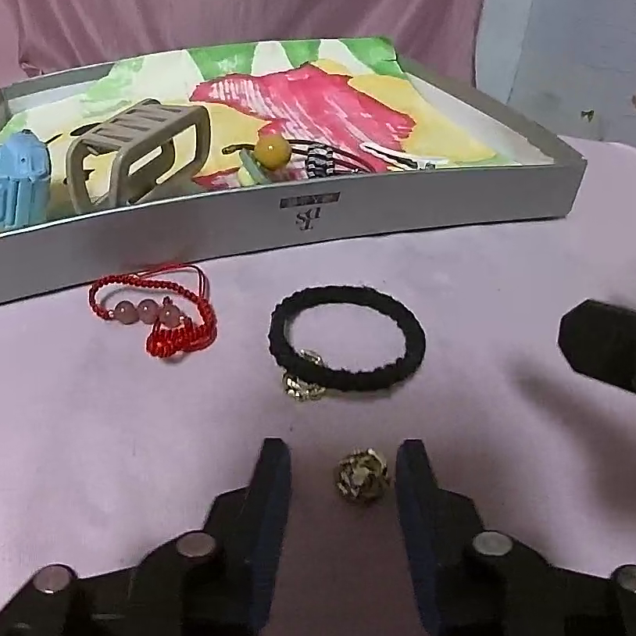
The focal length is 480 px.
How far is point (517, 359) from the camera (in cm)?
16.7
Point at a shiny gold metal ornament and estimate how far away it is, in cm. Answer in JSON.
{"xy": [362, 474], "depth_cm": 12.3}
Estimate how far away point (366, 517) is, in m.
0.12
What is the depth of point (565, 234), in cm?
24.1
